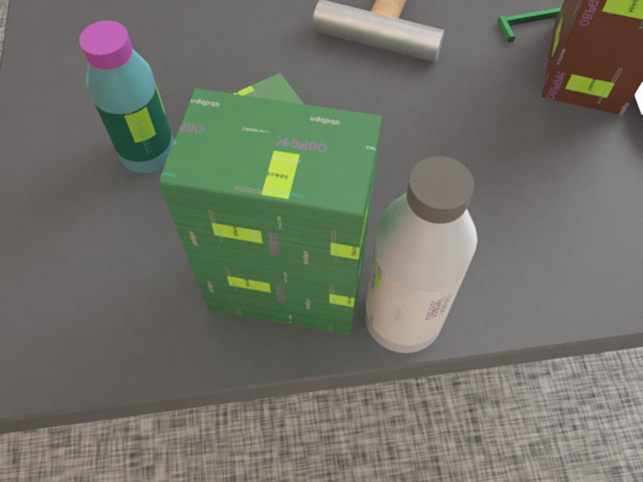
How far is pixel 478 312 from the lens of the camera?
0.45 m

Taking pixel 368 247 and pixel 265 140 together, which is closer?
pixel 265 140

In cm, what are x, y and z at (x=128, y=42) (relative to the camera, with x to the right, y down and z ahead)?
(-12.3, -12.6, 41.4)

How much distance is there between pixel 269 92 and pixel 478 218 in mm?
187

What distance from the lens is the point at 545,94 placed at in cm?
53.6

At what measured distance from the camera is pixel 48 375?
426 mm

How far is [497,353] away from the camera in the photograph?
1.423ft

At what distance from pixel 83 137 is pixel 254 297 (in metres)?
0.22

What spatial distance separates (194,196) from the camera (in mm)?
316

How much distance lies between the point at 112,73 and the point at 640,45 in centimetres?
37.0

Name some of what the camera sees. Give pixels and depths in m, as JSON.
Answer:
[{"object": "box", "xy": [273, 206], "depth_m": 0.310}]

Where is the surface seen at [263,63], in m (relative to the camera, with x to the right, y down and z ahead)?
(-0.050, -0.152, 0.559)

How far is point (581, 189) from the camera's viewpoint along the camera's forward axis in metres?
0.50

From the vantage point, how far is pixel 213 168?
315 millimetres

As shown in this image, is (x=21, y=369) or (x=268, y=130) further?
(x=21, y=369)

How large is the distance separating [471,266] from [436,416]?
68.1 cm

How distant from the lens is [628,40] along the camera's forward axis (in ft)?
1.54

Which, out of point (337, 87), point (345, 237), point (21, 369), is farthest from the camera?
point (337, 87)
